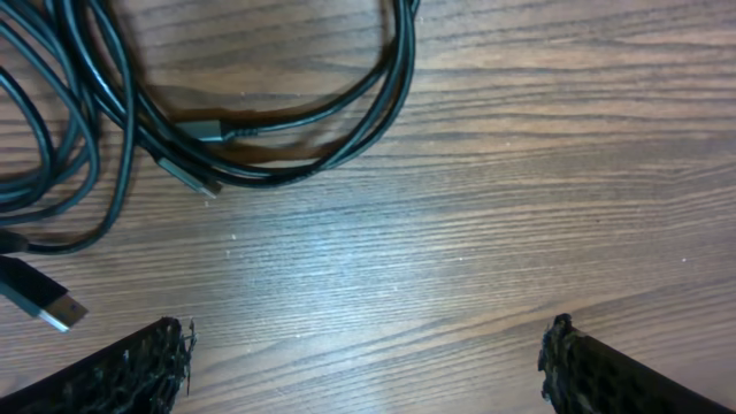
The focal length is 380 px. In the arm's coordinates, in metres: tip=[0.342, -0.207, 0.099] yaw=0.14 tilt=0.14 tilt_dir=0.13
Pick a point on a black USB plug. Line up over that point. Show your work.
Black USB plug: pixel (29, 288)
Spot straight below the gripper: (338, 182)
Gap right in the image: about -0.133 m
Gap up in the image: about -0.029 m
Image right, in the arm's axes = (cos(yaw), sin(yaw)) = (cos(0.14), sin(0.14)) = (0.990, 0.140)
Image up, in the arm's axes = (-sin(yaw), cos(yaw)) = (-0.140, 0.990)
Move = gap right * image right + gap up * image up = -0.133 * (0.990, 0.140) + (-0.029) * (-0.140, 0.990) = (-0.128, -0.047) m
Target = tip + move = (0.342, -0.207) + (-0.128, -0.047) = (0.214, -0.254) m
Length of the move = sqrt((-0.128)^2 + (-0.047)^2) = 0.136 m
Lined up to begin with (within 0.02 m)? 0.136 >= 0.02, so no
